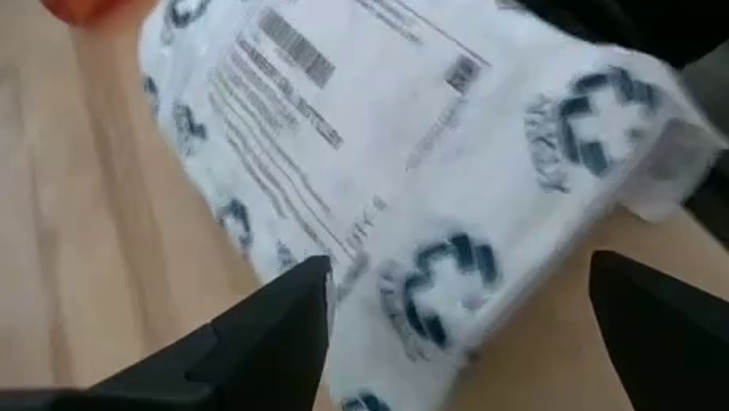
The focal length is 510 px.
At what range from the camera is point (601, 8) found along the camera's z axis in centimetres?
14.7

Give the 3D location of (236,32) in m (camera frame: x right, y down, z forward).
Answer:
(-0.042, -0.057, 0.170)

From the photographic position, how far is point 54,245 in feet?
0.890

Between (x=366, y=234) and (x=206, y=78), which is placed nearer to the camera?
(x=366, y=234)

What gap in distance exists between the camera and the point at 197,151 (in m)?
0.178

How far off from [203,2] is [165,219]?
0.323 ft

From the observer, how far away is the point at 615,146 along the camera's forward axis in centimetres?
10.2

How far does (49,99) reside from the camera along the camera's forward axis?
0.328 metres

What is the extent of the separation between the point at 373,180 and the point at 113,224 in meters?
0.176

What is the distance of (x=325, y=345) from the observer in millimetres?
101

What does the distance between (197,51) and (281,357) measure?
13.8 cm

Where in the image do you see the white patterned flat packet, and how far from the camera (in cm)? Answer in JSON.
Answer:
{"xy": [406, 127], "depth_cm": 12.4}

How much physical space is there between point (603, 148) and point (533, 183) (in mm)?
16

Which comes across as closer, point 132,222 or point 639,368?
point 639,368

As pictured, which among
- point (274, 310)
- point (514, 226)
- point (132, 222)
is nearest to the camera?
point (274, 310)

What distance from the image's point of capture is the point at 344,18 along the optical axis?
145 mm

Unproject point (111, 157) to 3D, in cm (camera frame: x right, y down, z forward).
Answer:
(-12.9, -2.5, 27.3)

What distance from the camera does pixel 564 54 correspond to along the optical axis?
0.356 ft
